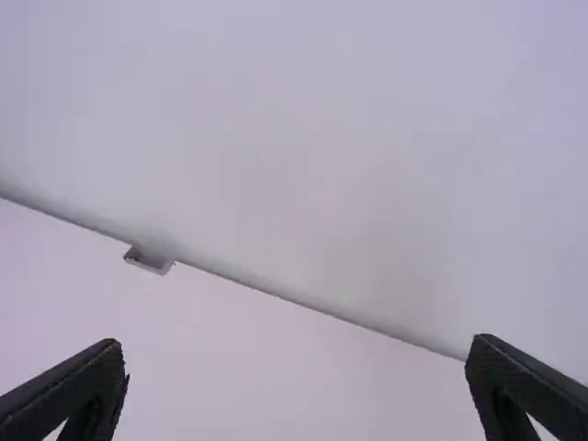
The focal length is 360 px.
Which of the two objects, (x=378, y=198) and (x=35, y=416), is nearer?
(x=35, y=416)

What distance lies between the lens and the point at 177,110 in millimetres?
406

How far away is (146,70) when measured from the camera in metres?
0.386

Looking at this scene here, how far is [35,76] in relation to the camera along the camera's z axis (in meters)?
0.424

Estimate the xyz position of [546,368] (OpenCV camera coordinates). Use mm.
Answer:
(50, 29, 71)

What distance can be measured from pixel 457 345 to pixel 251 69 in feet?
1.520

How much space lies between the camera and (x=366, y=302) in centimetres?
51.3

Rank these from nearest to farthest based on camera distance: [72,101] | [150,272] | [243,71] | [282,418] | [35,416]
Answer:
[35,416] → [243,71] → [282,418] → [72,101] → [150,272]

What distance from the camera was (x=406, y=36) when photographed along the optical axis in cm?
31.3

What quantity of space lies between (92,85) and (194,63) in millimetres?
138

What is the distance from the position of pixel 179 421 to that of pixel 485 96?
43.8cm

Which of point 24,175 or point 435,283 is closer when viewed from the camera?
point 435,283

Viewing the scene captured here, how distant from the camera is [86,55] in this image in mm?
393

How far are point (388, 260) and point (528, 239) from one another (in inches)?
6.19

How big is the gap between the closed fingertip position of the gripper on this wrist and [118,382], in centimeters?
4.7

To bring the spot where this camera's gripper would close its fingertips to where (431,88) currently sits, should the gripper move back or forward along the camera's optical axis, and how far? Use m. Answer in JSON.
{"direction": "forward", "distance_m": 0.238}

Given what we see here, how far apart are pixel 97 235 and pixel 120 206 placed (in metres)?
0.055

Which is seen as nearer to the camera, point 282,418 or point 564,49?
point 564,49

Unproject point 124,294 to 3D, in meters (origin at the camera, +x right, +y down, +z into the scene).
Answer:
(-0.220, 0.090, 0.462)

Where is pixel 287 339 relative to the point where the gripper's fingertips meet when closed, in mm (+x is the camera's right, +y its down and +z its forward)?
(-11, 116, 380)

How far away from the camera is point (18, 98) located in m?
0.448

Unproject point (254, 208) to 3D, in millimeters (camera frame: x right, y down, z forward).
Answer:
(-52, -21, 461)

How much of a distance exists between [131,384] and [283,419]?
0.557ft

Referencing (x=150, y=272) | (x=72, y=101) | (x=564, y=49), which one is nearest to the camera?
(x=564, y=49)

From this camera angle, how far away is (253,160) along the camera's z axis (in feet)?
1.379

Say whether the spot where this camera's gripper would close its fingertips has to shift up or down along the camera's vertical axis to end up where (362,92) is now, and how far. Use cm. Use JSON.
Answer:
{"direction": "up", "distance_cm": 16.3}

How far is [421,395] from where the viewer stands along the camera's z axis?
0.464m
